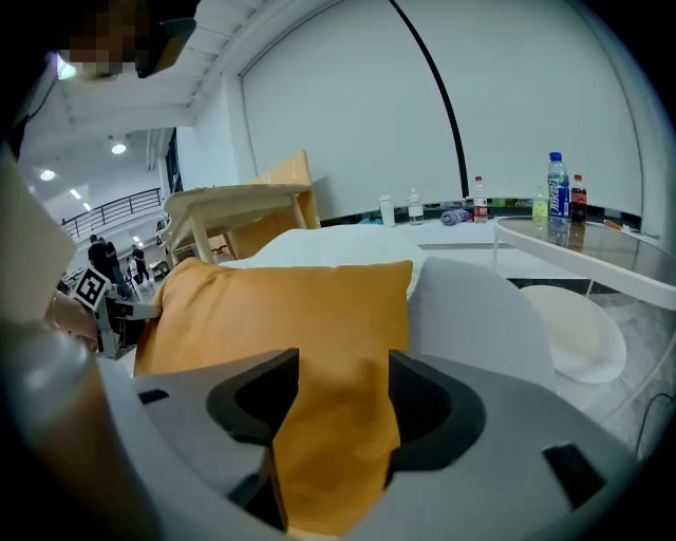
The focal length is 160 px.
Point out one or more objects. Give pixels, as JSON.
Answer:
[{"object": "pillow", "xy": [285, 306]}, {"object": "white round chair", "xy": [575, 333]}]

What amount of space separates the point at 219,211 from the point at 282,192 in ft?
1.262

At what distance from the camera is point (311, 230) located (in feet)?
1.428

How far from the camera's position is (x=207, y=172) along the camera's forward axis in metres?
1.600

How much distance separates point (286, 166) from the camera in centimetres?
98.7

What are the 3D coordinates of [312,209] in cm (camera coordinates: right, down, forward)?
(-17.8, -41.0, 101.5)

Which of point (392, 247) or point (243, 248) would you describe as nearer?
point (392, 247)

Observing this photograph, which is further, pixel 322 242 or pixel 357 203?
pixel 357 203

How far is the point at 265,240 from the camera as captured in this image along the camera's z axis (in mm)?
1373

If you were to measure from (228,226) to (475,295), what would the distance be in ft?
5.144

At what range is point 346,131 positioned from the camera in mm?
906

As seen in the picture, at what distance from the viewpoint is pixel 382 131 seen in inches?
31.81

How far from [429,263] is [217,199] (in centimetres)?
77.3

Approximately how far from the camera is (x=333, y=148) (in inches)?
39.58

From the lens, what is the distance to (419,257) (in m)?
0.278

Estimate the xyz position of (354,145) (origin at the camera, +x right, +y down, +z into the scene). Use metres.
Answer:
(0.107, -0.869, 0.930)

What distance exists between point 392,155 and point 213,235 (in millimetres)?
1714

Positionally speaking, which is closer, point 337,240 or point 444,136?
point 337,240
